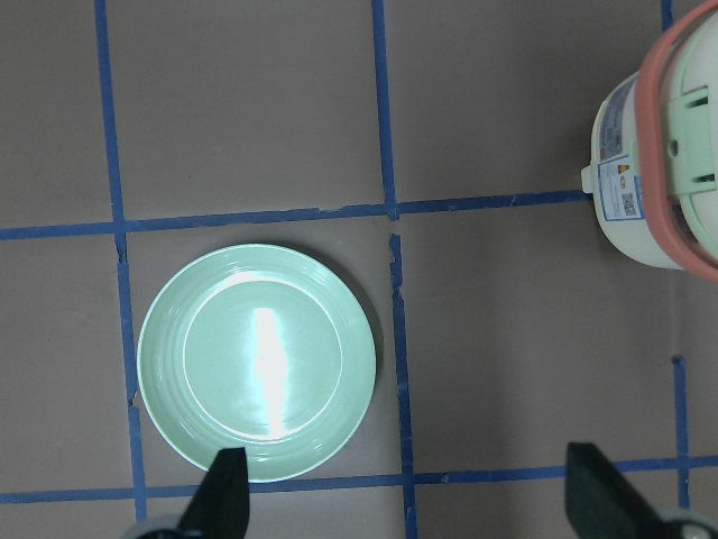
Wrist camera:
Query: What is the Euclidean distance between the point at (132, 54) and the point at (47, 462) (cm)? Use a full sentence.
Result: The actual distance between the point at (132, 54) and the point at (47, 462) is close to 38.0 cm.
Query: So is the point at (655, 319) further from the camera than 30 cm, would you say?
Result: Yes
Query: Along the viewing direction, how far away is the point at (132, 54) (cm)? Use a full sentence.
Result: Measured from the camera, the point at (132, 54) is 46.0 cm away.
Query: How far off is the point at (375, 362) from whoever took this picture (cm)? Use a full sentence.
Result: Along the camera's viewing axis, the point at (375, 362) is 45.7 cm out.
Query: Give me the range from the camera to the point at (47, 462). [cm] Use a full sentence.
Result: The distance from the camera to the point at (47, 462) comes out to 48.0 cm.
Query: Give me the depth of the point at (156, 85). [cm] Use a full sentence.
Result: The point at (156, 85) lies at roughly 46.1 cm from the camera.
